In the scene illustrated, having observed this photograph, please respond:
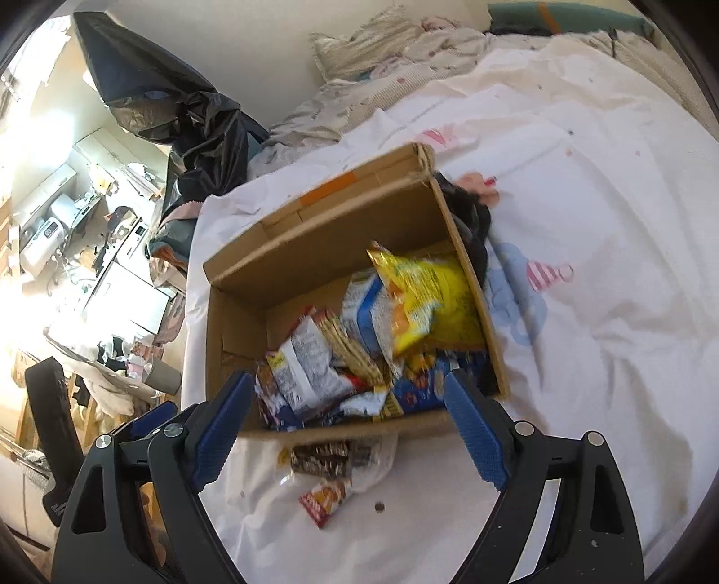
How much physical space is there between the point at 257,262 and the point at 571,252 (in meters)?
0.33

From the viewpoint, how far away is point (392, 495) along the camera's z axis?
0.20m

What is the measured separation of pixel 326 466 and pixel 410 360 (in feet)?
0.44

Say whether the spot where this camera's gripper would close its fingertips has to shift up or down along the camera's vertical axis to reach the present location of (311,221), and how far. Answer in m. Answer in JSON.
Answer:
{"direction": "up", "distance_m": 0.111}

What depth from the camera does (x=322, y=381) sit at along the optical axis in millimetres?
267

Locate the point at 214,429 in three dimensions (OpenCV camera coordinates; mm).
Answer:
(-43, 42, 74)

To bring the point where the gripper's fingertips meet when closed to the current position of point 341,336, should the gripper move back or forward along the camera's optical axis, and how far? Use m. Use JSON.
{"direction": "forward", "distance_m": 0.120}

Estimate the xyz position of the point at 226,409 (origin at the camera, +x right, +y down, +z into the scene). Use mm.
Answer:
(-42, 38, 84)

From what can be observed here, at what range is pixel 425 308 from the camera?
17.6 centimetres

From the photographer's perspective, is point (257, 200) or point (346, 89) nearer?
point (257, 200)

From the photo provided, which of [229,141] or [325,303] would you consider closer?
[325,303]

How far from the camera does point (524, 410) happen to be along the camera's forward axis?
0.593 ft

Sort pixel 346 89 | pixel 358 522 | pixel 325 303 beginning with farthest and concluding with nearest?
pixel 346 89 > pixel 325 303 > pixel 358 522

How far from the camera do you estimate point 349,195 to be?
0.40 meters

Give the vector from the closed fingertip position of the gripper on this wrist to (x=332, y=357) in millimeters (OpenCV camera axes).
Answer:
(-18, 25, 156)

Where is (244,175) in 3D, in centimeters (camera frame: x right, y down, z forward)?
(-31.1, -36.7, 72.8)

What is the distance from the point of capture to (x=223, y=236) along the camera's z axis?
0.57 metres

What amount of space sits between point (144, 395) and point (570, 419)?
5.751 feet

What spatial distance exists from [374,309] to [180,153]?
902 millimetres

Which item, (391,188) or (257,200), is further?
(257,200)

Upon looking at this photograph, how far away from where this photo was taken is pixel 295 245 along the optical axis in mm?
269

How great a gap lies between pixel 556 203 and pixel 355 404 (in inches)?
12.14

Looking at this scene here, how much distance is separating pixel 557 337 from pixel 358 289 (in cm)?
20.1

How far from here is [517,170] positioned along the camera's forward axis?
0.29m

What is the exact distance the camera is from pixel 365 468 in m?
0.21

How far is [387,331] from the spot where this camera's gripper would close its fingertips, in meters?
0.11

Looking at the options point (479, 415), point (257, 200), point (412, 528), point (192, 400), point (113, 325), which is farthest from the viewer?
point (113, 325)
